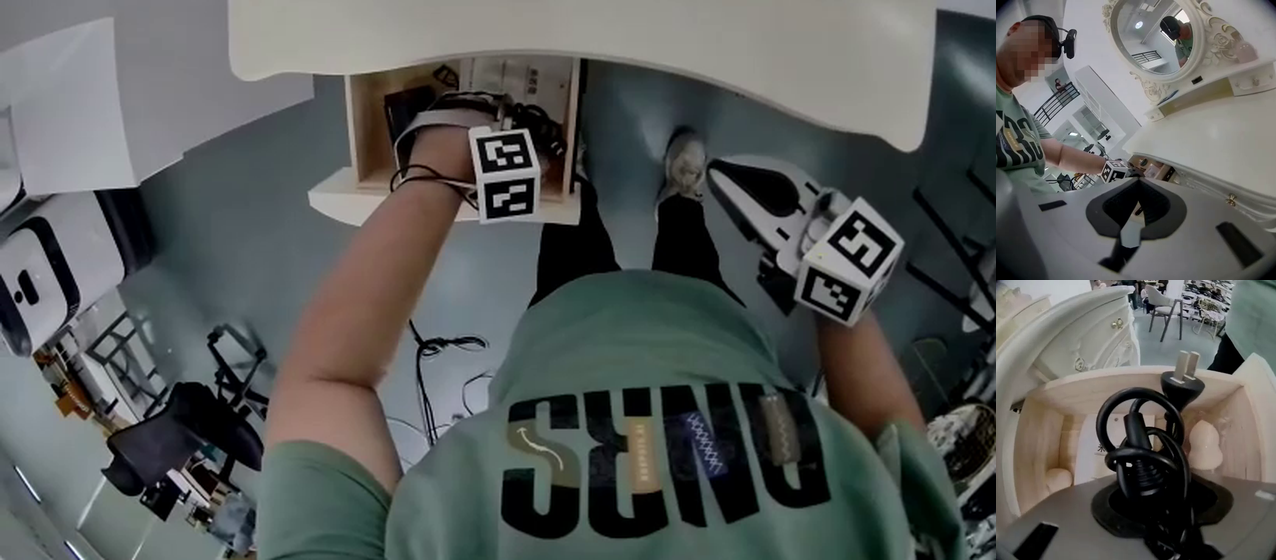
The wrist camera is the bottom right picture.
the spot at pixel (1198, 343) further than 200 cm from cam No
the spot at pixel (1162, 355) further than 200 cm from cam No
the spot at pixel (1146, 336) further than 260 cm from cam No
